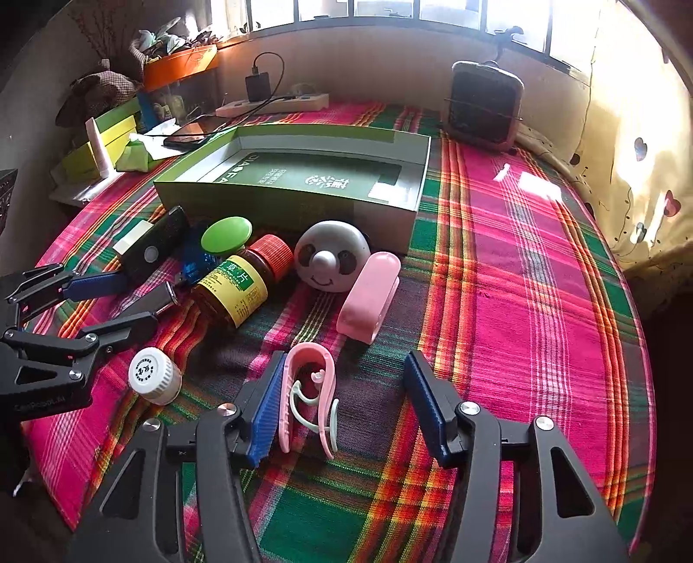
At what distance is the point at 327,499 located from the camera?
0.086 metres

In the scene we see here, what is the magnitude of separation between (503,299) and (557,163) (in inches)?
15.09

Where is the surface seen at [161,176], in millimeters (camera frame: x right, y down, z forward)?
(-181, -113, 200)

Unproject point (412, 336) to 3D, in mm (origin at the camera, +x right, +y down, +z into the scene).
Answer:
(35, 24, 136)

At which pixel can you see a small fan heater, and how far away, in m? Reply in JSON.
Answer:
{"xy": [483, 104], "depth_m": 0.270}

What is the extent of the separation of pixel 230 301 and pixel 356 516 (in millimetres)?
113

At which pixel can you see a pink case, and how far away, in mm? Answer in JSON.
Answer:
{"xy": [368, 299], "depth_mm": 125}

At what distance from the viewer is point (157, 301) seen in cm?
13.3

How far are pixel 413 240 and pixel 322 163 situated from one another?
0.141m

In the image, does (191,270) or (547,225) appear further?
(547,225)

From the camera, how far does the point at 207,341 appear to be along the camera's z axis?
0.134 metres

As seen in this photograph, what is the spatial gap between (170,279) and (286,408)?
13.1cm

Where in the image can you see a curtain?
[641,152]

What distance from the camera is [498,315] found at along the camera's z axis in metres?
0.141

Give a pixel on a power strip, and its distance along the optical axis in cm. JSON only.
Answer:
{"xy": [273, 104], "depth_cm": 43.2}

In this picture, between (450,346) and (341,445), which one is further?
(450,346)

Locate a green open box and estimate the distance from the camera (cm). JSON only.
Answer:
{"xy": [277, 195], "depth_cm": 16.8}

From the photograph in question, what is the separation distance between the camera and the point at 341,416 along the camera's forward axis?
11.1cm

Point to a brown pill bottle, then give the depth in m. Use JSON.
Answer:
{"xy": [243, 282], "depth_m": 0.125}

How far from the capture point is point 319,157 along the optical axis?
265 millimetres

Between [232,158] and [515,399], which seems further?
[232,158]

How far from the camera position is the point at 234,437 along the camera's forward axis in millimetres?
66

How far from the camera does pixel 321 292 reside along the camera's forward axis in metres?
0.155
